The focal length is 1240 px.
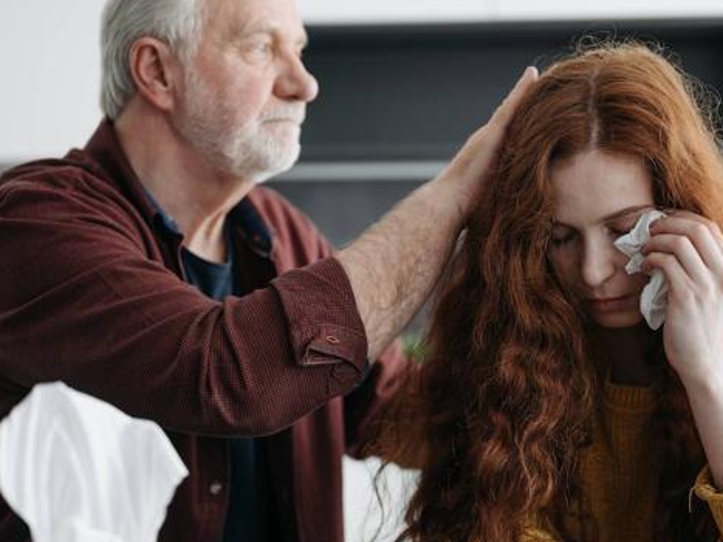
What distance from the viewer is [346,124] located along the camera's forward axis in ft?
11.7

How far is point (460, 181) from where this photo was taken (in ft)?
5.04

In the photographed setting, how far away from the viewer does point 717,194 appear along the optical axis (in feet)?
4.71

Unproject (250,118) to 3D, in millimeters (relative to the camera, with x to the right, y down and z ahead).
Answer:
(-159, -218, 1764)

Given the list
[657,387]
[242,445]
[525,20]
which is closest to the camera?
[657,387]

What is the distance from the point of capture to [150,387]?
4.61 ft

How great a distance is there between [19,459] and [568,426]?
76 cm

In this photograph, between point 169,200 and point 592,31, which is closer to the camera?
point 169,200

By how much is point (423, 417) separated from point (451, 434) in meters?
0.08

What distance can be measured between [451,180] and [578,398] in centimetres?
31

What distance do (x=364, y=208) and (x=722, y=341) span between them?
2.32m

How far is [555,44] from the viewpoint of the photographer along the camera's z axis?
11.4 ft

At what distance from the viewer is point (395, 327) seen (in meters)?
1.47

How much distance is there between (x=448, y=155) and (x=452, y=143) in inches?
15.0

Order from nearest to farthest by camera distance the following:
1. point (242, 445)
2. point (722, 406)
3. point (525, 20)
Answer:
1. point (722, 406)
2. point (242, 445)
3. point (525, 20)

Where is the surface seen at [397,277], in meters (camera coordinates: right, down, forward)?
(0.04, 0.01, 1.48)

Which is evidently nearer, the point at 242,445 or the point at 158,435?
the point at 158,435

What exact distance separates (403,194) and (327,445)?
5.80 feet

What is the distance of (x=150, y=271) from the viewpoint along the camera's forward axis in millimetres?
1486

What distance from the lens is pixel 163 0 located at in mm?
1814

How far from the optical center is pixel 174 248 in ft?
5.71

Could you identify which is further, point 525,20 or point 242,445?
point 525,20

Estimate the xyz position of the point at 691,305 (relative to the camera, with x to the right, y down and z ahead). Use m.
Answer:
(0.34, 0.04, 1.28)
